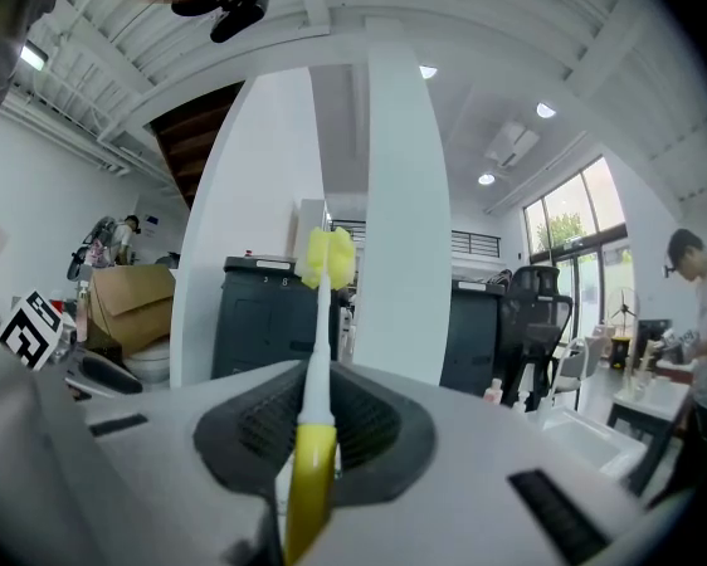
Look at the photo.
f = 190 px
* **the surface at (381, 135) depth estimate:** 45.9 cm
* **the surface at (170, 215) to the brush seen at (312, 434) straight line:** 430.1 cm
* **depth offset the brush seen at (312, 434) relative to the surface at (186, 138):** -114.2 cm
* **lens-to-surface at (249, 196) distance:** 105.4 cm
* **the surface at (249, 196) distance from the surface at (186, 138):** 145.6 cm
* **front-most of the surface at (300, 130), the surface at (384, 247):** the surface at (384, 247)
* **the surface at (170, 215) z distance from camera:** 242.8 cm
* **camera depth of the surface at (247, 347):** 66.6 cm
